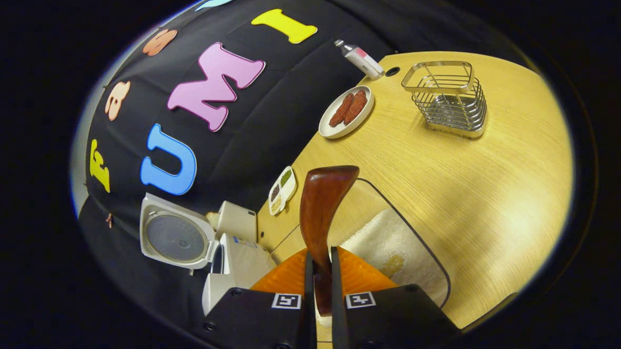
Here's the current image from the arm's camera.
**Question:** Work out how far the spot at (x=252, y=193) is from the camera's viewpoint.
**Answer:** 29.2 in.

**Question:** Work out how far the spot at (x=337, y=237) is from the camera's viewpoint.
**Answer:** 10.9 in.

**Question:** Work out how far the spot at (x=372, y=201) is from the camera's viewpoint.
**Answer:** 10.1 in.

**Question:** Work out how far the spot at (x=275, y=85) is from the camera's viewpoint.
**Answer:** 21.7 in.

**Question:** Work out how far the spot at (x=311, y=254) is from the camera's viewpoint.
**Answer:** 4.4 in.

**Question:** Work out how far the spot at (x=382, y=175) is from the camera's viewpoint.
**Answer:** 10.4 in.

